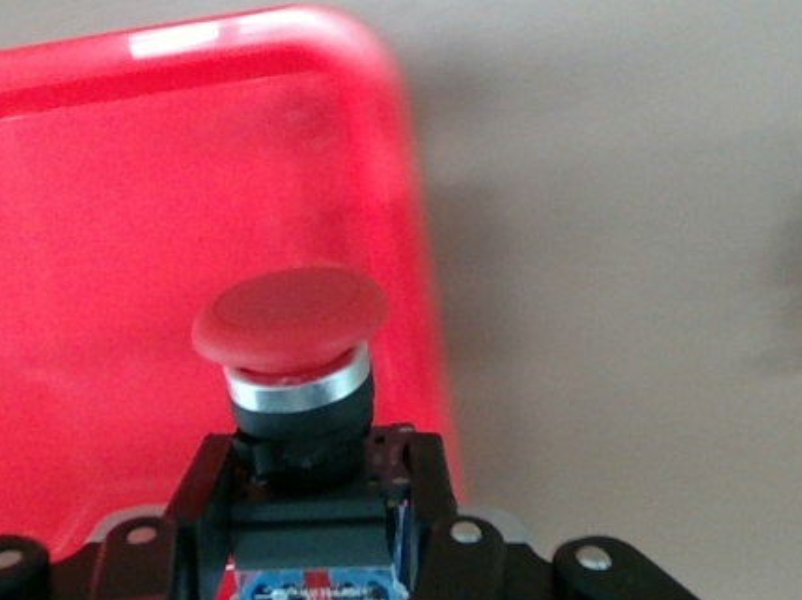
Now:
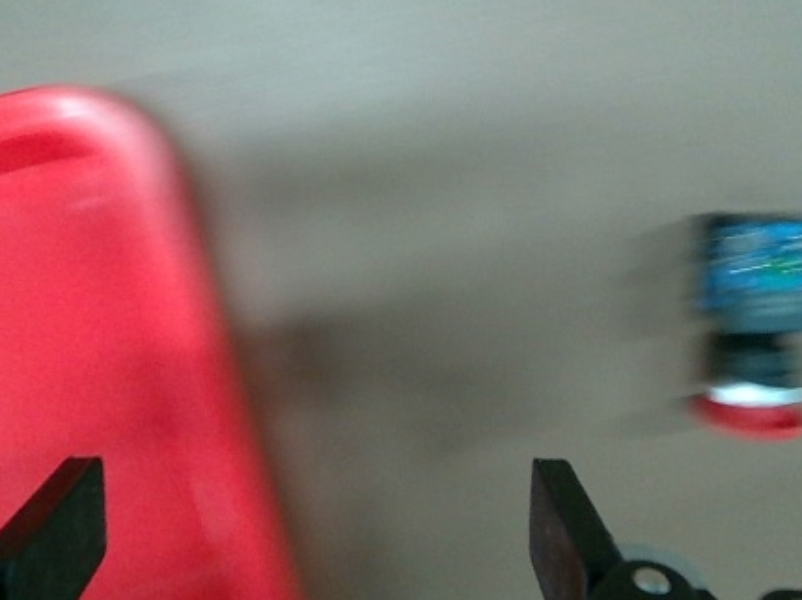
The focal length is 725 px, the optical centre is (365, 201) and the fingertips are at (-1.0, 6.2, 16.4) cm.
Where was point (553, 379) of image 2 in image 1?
[697, 313]
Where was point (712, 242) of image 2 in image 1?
out of view
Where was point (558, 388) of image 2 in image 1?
[701, 321]
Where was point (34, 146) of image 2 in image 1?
[274, 57]
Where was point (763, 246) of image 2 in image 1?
out of view
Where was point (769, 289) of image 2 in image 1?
out of view
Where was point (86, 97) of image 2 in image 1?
[334, 15]
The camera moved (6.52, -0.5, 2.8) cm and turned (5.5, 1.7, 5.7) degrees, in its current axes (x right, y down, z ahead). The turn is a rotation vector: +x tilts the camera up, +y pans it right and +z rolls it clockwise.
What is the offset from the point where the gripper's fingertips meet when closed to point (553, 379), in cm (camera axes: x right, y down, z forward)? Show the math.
Same point in image 1: (697, 313)
Lens distortion: small
Corrected for the turn = (697, 313) rotated by (-5.5, -1.7, -5.7) degrees = (690, 350)
Disparity in x = 690 - 553 = 137 px
Pixels from centre = 690 - 365 = 325 px
Depth = (focal length * move right - pixels from centre * move ahead) / disparity = (725 * 6.52 - 325 * 2.8) / 137 = (4727 - 910) / 137 = 3817 / 137 = 27.9 cm
Right of the camera = (x - centre x) * depth / focal length = (553 - 365) * 27.9 / 725 = 7.2 cm
Down from the camera = (y - centre y) * depth / focal length = (379 - 201) * 27.9 / 725 = 6.8 cm
From the fingertips = (right, down, depth) - fingertips = (7.2, 6.8, 27.9) - (-1.0, 6.2, 16.4) = (8.2, 0.6, 11.5) cm
Between the fingers? no
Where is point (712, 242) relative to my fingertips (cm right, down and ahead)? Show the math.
Same point in image 1: out of view, so can't triangulate
Depth ≈ 25.3 cm
Right of the camera = (x - centre x) * depth / focal length = (712 - 365) * 25.3 / 725 = 12.1 cm
Down from the camera = (y - centre y) * depth / focal length = (242 - 201) * 25.3 / 725 = 1.4 cm
From the fingertips = (right, down, depth) - fingertips = (12.1, 1.4, 25.3) - (-1.0, 6.2, 16.4) = (13.1, -4.8, 8.9) cm
Between the fingers? no
